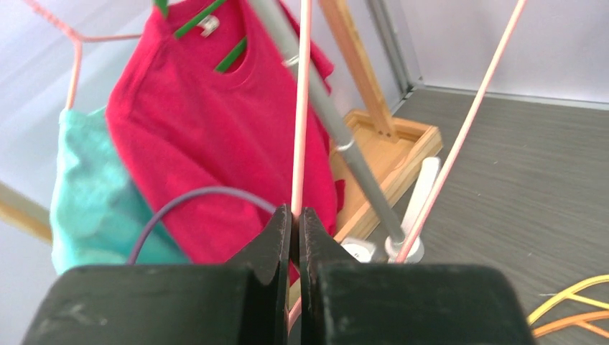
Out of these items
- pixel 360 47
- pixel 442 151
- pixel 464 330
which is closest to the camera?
pixel 464 330

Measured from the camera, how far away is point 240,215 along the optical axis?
38.3 cm

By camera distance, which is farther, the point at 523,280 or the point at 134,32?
the point at 134,32

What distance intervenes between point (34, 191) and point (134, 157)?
0.948 feet

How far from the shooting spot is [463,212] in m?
0.507

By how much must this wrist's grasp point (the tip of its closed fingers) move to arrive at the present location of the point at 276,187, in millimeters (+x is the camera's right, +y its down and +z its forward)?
(-34, -1, 318)

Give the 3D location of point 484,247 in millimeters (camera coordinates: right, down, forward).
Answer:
(272, 106, 457)

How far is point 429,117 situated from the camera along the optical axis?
69.0 cm

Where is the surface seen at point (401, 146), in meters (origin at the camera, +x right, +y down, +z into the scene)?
(0.214, -0.062, 0.658)

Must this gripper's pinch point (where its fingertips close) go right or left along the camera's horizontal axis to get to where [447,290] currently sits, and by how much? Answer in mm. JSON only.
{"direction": "right", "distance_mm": 18}

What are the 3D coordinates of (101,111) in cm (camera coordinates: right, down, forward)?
(-19.9, -6.4, 30.7)

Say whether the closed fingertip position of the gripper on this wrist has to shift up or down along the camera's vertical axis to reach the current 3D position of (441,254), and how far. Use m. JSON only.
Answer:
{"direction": "down", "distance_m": 0.104}

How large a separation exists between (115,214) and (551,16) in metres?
0.669

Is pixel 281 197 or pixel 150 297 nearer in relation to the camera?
pixel 150 297

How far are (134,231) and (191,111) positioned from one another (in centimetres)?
14.4

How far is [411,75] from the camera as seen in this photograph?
0.792 m

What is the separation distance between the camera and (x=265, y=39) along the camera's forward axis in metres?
0.484

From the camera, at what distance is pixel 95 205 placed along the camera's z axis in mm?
270

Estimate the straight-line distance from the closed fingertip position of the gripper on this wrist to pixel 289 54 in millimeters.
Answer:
189

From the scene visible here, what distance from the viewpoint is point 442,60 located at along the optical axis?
69.0 cm

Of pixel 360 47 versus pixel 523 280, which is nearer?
pixel 523 280

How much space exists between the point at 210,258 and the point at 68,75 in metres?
0.341

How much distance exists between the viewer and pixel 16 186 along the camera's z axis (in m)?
0.448

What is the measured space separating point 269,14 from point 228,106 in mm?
157

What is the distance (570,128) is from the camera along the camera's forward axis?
1.666 feet

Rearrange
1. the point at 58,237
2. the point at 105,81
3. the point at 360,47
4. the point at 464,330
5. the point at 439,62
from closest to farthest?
the point at 464,330
the point at 58,237
the point at 105,81
the point at 360,47
the point at 439,62

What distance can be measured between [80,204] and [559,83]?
0.737m
